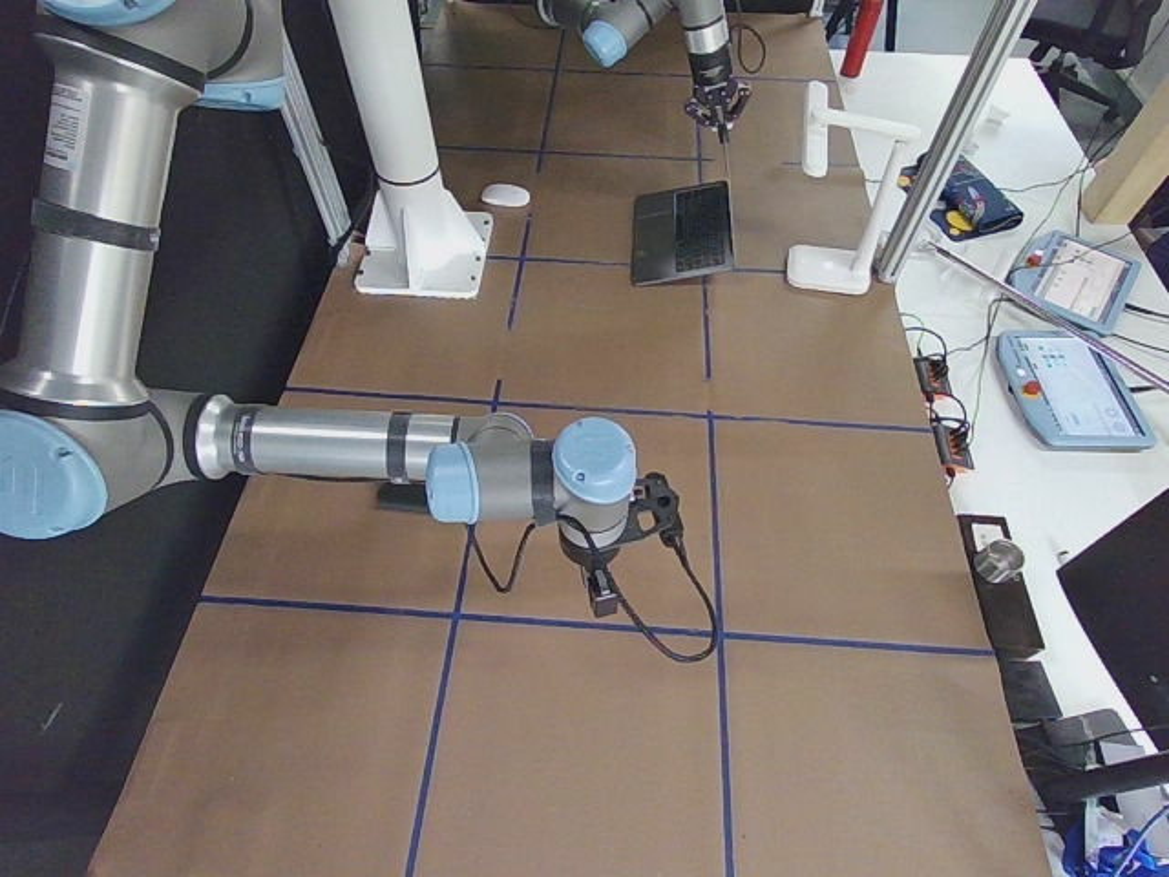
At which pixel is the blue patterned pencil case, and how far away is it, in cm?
(972, 205), 171.4 cm
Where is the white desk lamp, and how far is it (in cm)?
(815, 269), 143.8 cm
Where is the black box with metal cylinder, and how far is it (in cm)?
(996, 560), 108.5 cm
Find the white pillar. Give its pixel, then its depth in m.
(377, 39), 1.057 m
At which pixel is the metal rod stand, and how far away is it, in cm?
(1149, 371), 138.7 cm
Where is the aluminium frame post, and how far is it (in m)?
(1001, 31), 1.020 m
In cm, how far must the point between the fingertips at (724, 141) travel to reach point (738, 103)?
9.3
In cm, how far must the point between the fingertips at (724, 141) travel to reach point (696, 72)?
16.8
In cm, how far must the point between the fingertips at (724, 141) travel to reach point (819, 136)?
23.5
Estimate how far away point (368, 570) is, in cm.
106.4
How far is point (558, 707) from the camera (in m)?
0.950
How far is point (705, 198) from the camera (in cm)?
154.5
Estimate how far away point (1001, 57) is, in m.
1.044
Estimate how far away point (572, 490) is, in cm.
61.2
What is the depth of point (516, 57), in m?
1.980
